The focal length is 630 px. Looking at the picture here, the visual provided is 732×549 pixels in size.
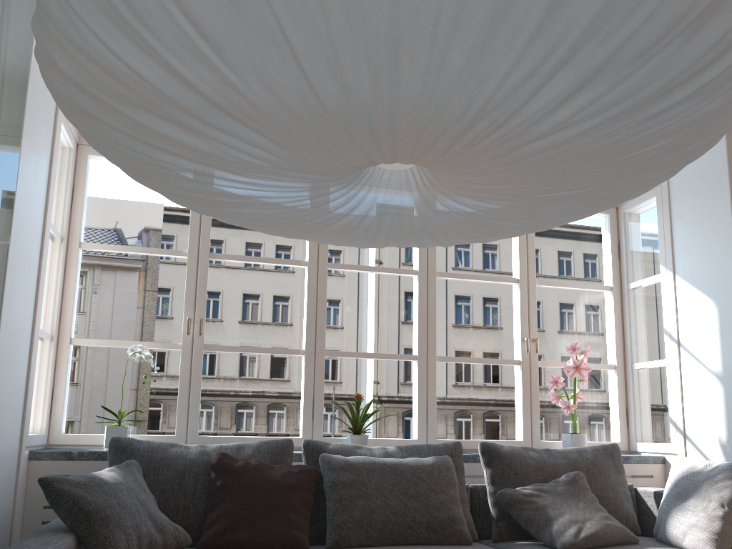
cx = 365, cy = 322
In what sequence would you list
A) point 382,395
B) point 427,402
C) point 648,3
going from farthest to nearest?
point 382,395, point 427,402, point 648,3

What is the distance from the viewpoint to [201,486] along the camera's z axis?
108 inches

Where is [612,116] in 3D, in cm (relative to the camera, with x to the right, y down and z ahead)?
(42, -35, 107)

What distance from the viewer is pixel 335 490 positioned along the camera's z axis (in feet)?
9.13

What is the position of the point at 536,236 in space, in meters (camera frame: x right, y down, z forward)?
(14.39, -7.18, 53.35)

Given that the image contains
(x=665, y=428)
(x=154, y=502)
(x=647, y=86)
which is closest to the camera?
(x=647, y=86)

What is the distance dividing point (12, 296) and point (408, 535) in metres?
1.92

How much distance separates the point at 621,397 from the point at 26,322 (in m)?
3.47

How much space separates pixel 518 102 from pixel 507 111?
26mm

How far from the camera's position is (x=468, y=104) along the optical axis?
102 centimetres

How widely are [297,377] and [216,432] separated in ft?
28.9

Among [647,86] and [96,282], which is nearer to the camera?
[647,86]

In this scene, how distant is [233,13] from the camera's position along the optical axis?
883 millimetres

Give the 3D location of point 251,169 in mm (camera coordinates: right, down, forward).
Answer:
(-230, -306, 1269)

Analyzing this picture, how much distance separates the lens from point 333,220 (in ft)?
5.18

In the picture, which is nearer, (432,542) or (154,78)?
(154,78)

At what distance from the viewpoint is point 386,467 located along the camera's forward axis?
2.90 meters

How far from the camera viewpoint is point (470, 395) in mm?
52650

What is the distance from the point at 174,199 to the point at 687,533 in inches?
99.1

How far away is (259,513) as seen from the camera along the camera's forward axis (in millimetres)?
2617

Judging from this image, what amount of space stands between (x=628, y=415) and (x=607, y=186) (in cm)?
312

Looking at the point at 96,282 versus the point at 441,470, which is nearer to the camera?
the point at 441,470

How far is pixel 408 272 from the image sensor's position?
3.91m
